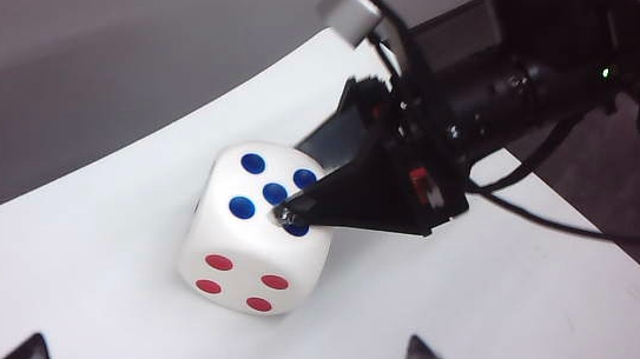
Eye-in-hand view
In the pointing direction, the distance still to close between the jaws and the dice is sixteen centimetres.
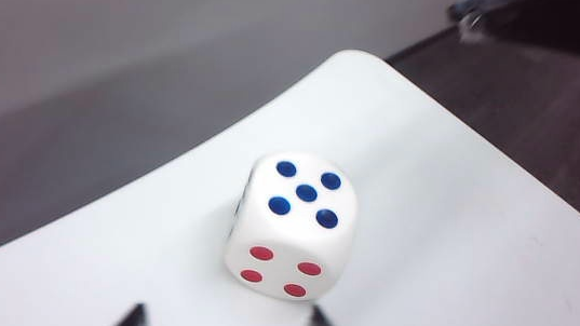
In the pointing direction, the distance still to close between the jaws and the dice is nineteen centimetres.
